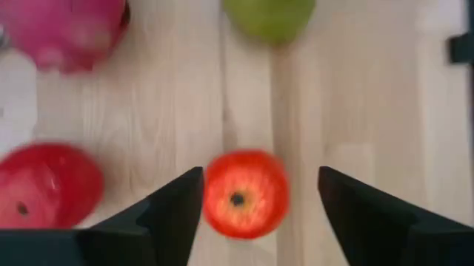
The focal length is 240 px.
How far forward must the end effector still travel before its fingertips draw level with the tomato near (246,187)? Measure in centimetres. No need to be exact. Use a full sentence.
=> In the pointing direction, the distance still to close between the jaws and the tomato near (246,187) is 5 cm.
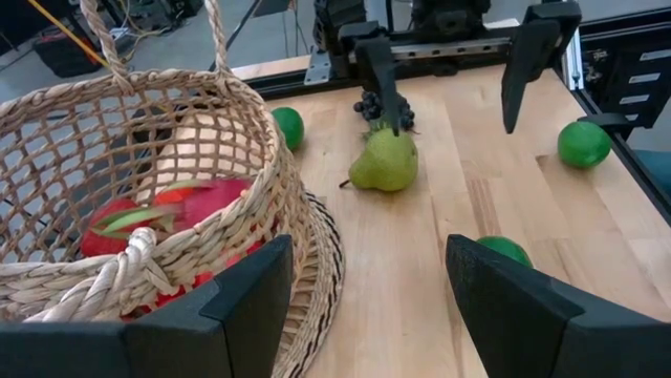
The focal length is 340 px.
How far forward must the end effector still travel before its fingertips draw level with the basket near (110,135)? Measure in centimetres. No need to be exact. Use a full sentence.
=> In the pointing direction, the distance still to close between the jaws and the basket near (110,135) is 31 cm.
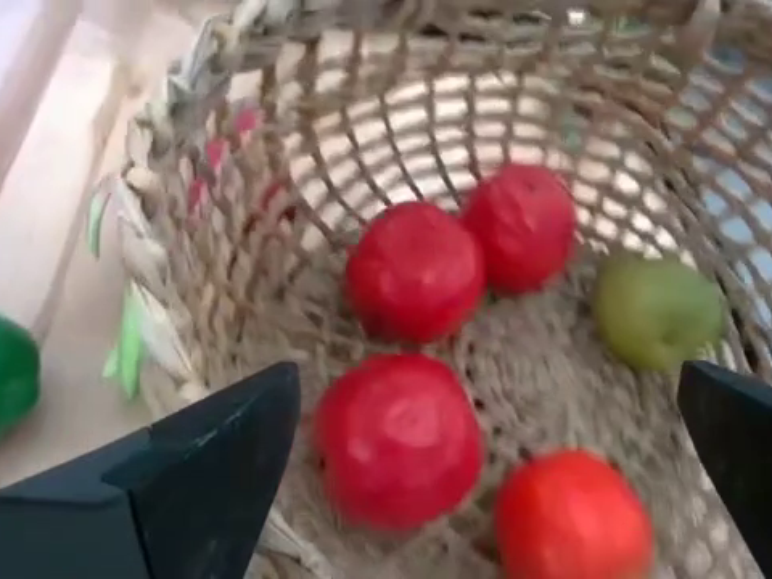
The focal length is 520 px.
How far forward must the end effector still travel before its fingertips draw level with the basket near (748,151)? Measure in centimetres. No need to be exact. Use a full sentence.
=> In the pointing direction, the distance still to close between the jaws and the basket near (748,151) is 18 cm.
